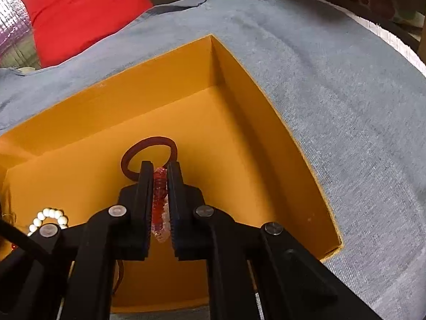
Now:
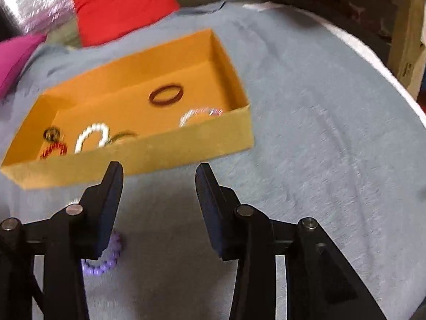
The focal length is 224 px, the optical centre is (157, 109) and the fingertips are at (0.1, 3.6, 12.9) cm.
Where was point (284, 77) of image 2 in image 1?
[336, 109]
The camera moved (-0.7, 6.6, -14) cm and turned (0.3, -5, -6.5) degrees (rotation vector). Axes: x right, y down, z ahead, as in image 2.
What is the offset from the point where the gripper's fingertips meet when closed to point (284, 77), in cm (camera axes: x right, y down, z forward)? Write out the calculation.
In image 1: (336, 109)
Lens distortion: too large to triangulate
Depth by eye ~ 27.8 cm
Right of the camera ~ 18.0 cm
Down from the camera ~ -4.5 cm
From the fingertips = (right, down, depth) - fingertips = (18.0, -4.5, 27.8) - (0.1, 3.6, 12.9) = (17.9, -8.1, 14.9) cm
Between the fingers? no
